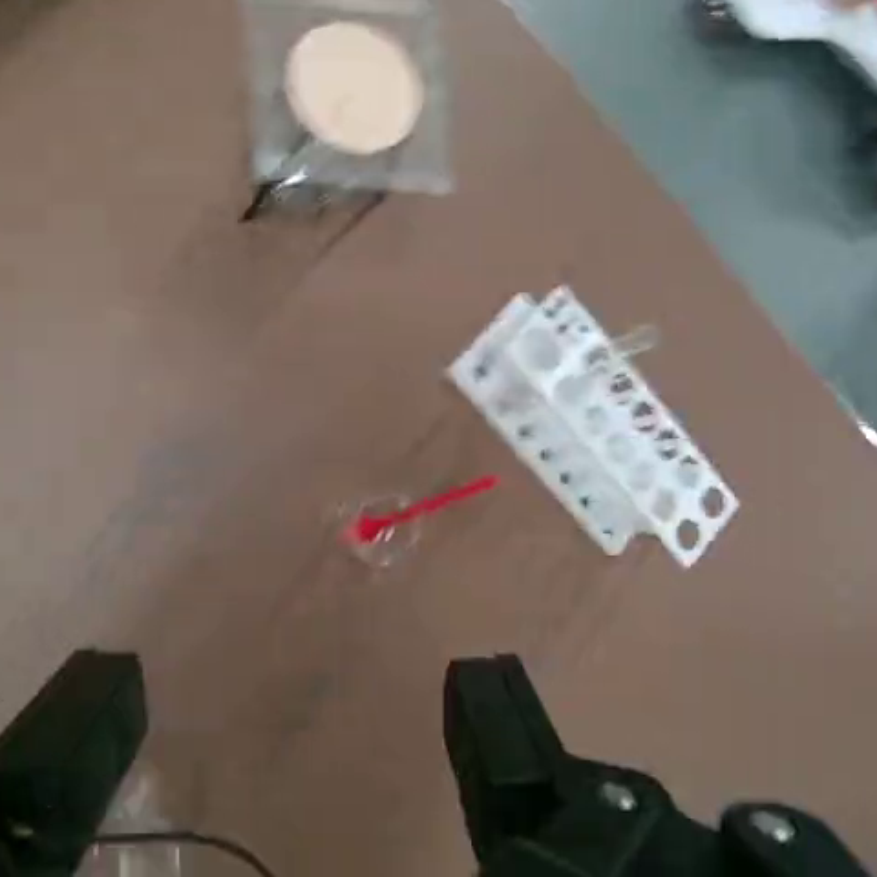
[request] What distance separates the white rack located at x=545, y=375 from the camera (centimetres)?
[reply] 49.4
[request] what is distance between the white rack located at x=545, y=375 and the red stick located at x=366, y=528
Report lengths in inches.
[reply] 6.8
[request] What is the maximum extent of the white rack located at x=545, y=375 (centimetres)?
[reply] 24.2
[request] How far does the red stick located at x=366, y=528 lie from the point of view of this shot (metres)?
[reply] 0.541
